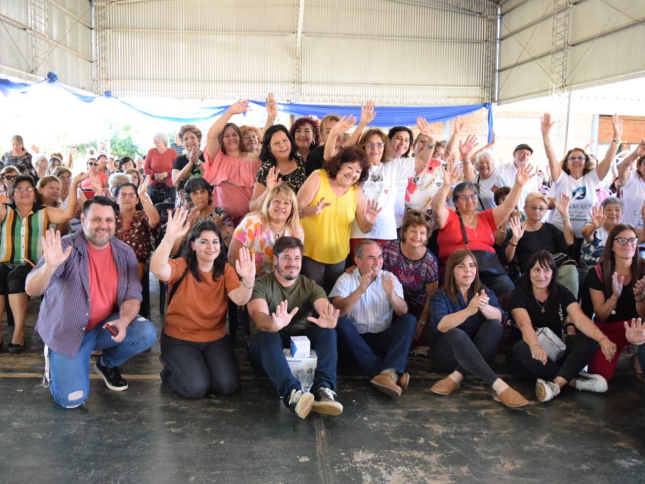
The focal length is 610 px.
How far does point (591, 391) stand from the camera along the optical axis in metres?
3.56

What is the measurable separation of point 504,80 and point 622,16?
4.66 meters

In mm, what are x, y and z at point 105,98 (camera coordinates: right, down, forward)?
(-4657, -3093, 13293)

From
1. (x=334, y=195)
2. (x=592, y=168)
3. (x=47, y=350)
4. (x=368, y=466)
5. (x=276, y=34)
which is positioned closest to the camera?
(x=368, y=466)

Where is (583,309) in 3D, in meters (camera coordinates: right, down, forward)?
(1.72, 0.44, 3.94)

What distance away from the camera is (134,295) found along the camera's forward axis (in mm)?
3427

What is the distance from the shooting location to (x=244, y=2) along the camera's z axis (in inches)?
607

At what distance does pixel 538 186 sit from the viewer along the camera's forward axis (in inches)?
271

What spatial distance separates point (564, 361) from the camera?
3.59 metres

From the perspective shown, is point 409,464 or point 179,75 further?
point 179,75

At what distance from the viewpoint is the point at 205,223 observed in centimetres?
351

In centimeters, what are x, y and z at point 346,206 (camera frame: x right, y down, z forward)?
(16, -24, 406)

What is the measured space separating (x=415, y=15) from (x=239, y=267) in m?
14.0

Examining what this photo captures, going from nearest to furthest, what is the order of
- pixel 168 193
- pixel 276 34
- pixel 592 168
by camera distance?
pixel 592 168 < pixel 168 193 < pixel 276 34

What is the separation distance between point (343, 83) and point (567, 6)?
5577mm

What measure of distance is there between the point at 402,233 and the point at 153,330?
68.8 inches

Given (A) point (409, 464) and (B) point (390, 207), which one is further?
(B) point (390, 207)

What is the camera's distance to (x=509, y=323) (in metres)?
4.03

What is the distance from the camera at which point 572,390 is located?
3.60 m

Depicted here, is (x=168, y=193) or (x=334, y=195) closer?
(x=334, y=195)

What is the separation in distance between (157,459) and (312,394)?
0.84 m

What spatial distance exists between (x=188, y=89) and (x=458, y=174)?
12.0 m

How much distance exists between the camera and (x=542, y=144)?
17719 millimetres
